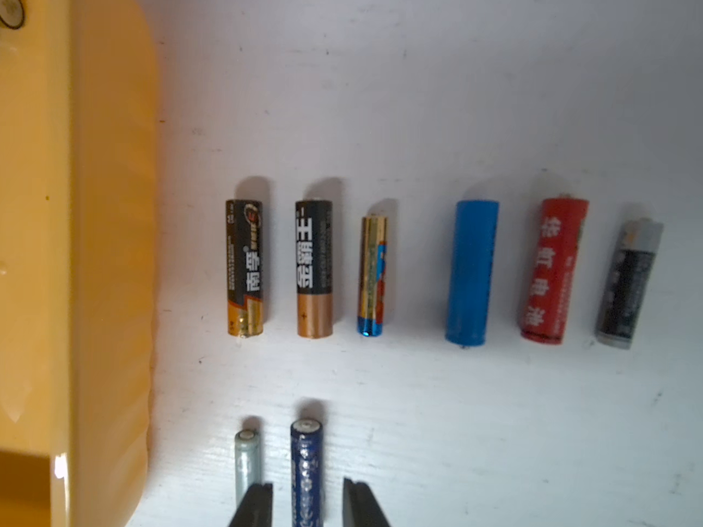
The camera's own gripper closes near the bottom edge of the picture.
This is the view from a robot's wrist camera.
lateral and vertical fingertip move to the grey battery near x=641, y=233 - 0.114 metres right, then 0.050 metres up
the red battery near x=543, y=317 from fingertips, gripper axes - 0.083 metres right, then 0.025 metres up, then 0.048 metres forward
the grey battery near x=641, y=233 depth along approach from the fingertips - 0.058 metres
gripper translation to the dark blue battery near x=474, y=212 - 0.058 metres right, then 0.055 metres up, then 0.061 metres forward
